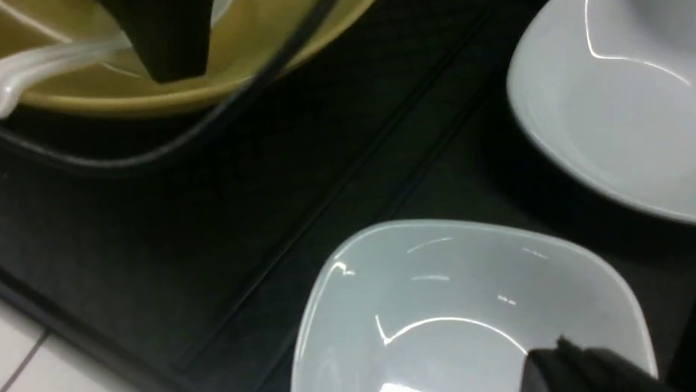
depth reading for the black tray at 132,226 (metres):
0.300
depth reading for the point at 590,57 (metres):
0.346
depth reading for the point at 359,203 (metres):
0.312
